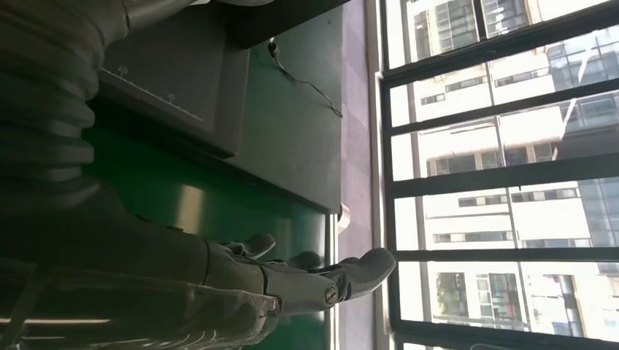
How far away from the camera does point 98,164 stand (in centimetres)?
30.9

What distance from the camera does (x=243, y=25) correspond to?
377 millimetres

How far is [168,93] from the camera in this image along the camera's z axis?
30.1cm

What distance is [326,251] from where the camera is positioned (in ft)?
2.198

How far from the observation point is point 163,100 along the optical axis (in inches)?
11.64

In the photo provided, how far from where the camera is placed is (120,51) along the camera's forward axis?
26.4 centimetres

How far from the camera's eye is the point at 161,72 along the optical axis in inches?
11.64

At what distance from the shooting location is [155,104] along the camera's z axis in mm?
288

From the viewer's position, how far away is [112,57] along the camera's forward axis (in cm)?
25.7
